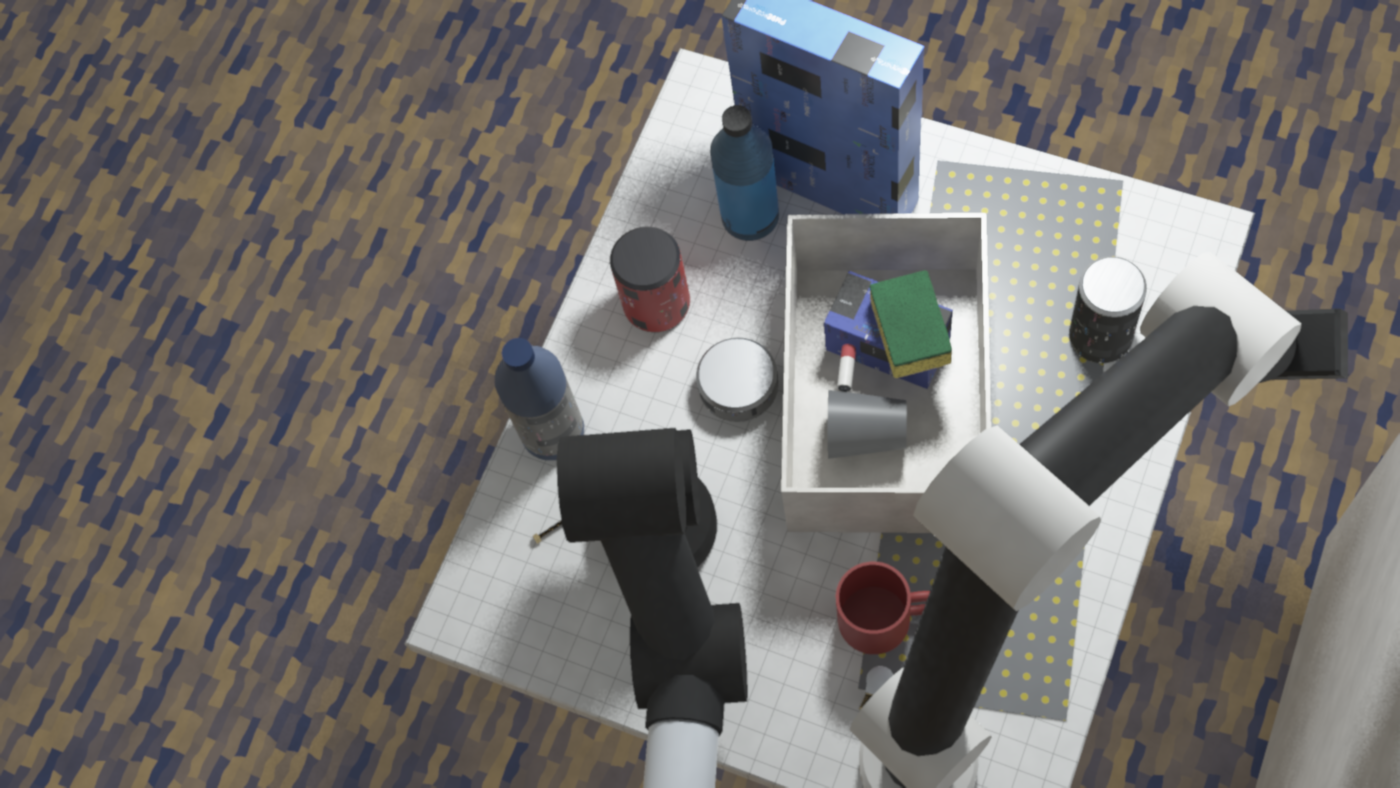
The z-distance from the camera to the battery at x=846, y=367 is 1.86 m.
Between the surface at x=1055, y=518 and the bottle at x=744, y=176, the one more in the foreground is the surface at x=1055, y=518.
The camera depth at the surface at x=1189, y=94 is 2.99 m.
In the real scene, the surface at x=1055, y=518 and the can at x=650, y=279 are separated by 0.75 m, point to point.
The surface at x=491, y=98 is farther from the camera than the surface at x=1343, y=779 by 1.23 m.
The distance from the camera to the surface at x=1129, y=406 is 1.32 m.
The camera depth at the can at x=650, y=279 is 1.87 m.
